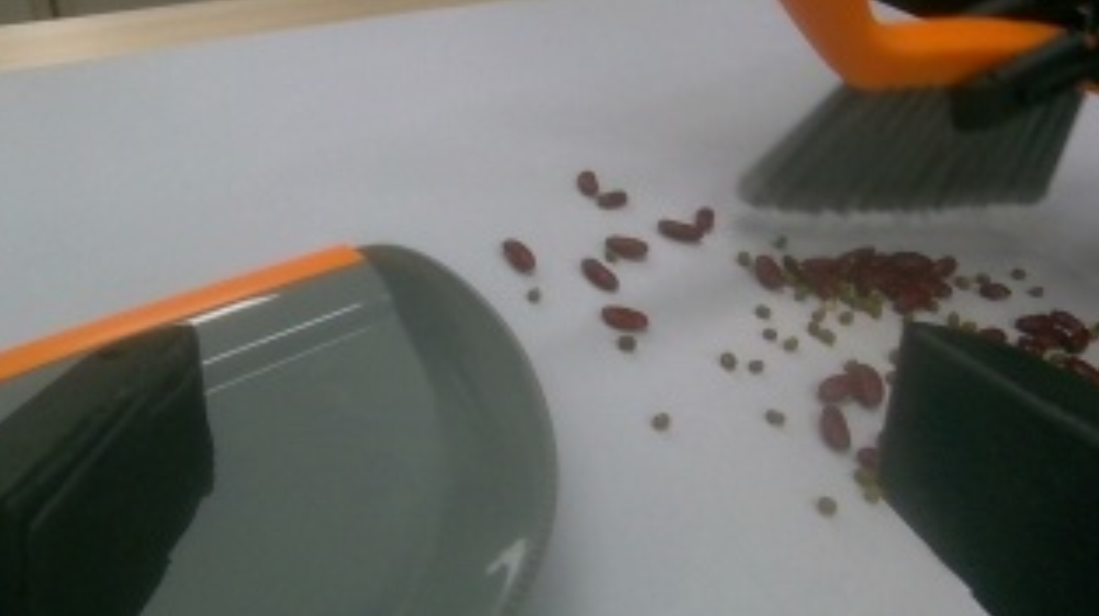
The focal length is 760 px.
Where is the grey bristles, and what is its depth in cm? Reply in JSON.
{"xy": [922, 152], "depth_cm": 29.1}
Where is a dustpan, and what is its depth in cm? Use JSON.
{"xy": [341, 467], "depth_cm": 19.6}
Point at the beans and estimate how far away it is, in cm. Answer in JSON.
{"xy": [862, 278], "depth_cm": 29.2}
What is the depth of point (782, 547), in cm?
19.7
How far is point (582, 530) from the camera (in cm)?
19.4
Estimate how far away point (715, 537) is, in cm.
19.7
